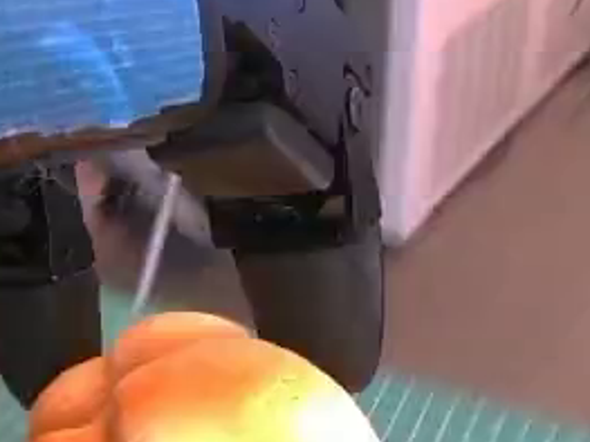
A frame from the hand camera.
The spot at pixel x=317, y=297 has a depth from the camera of 14.8 centimeters.
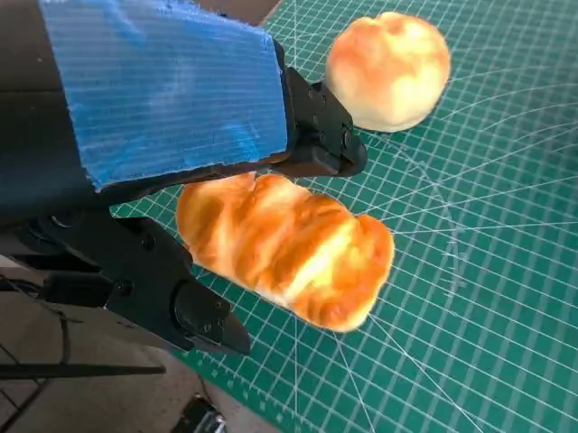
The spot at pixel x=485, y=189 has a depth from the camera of 20.2 centimeters.
